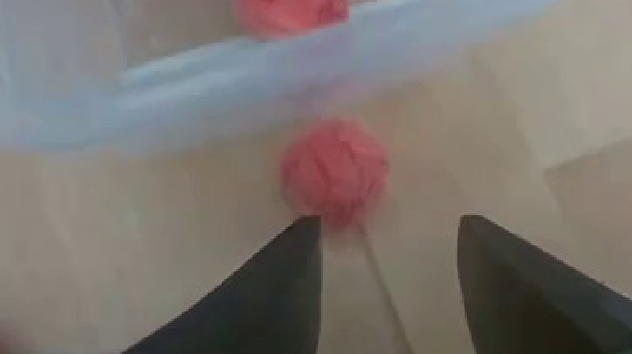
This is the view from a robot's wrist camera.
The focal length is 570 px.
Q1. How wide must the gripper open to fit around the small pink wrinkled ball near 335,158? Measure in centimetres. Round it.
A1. 2 centimeters.

